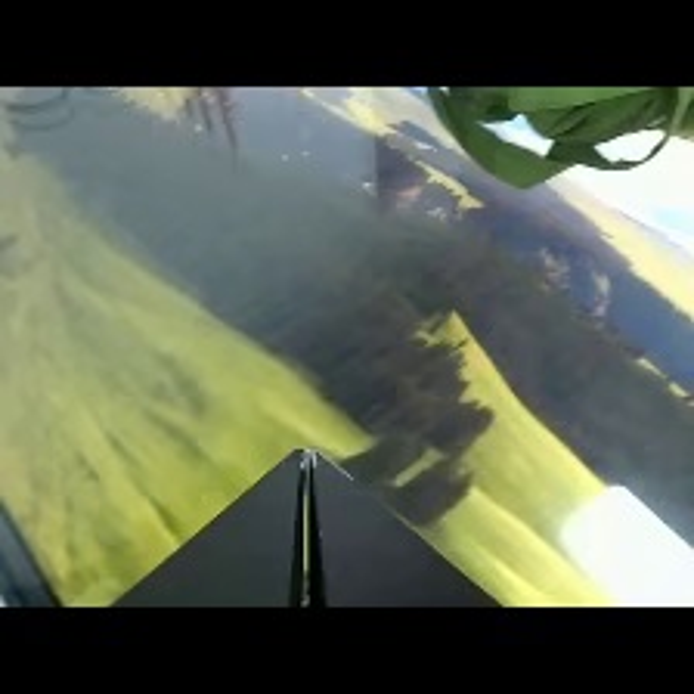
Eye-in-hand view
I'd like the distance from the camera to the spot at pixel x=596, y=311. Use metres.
Roughly 0.510 metres.
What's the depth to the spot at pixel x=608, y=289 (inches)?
Roughly 20.4 inches.
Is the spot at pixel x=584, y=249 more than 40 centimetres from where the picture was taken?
Yes.
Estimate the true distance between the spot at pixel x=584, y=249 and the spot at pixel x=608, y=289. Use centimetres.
Roughly 3.9 centimetres.
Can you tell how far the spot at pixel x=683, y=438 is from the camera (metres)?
Roughly 0.460 metres.
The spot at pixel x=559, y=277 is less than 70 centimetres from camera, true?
Yes.
